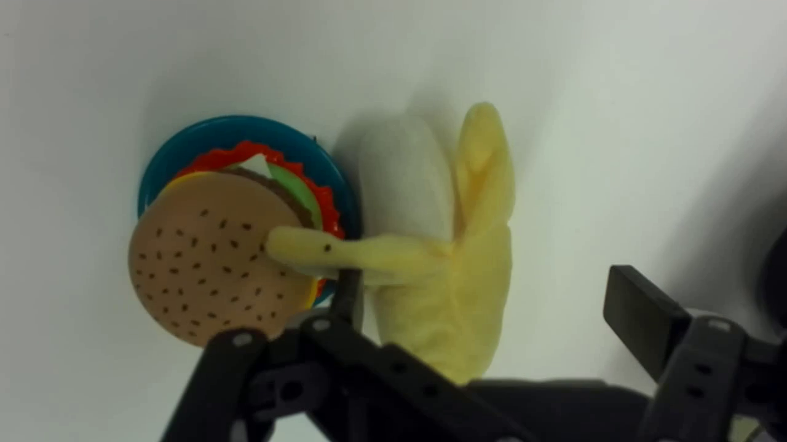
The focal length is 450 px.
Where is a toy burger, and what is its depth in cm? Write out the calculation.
Position in the image: (211, 286)
Edges: (140, 300), (327, 185)
Span in pixels = sqrt((327 - 140)**2 + (300 - 185)**2) = 220 px
True span ~ 8.1 cm
Distance = focal length * true span / span in pixels = 450 * 8.1 / 220 = 16.6 cm
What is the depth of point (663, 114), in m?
0.207
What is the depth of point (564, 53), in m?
0.197
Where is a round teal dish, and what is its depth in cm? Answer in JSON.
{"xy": [217, 132], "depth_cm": 19.0}
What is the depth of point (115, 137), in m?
0.201
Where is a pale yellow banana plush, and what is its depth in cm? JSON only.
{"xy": [438, 278], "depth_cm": 16.6}
